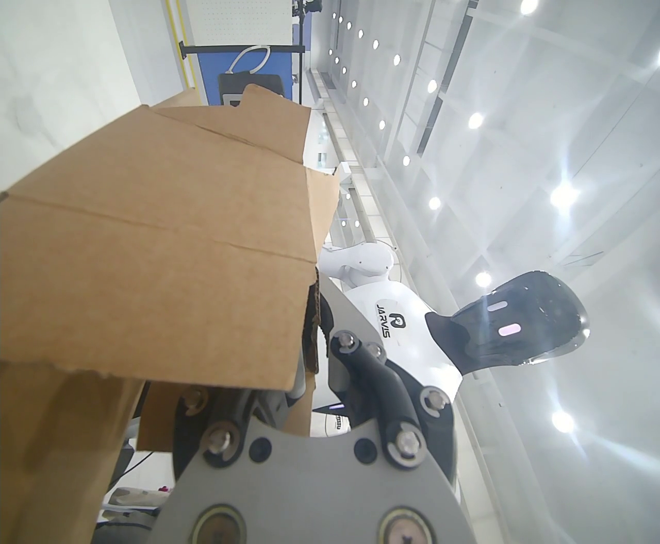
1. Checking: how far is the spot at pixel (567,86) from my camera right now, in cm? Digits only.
289.1
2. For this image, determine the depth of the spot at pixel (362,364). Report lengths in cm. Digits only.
8.2
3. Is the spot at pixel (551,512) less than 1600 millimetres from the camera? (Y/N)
N
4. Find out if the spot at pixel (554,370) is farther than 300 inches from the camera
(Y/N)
N
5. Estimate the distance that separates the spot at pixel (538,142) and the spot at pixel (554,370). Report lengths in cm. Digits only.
323.3
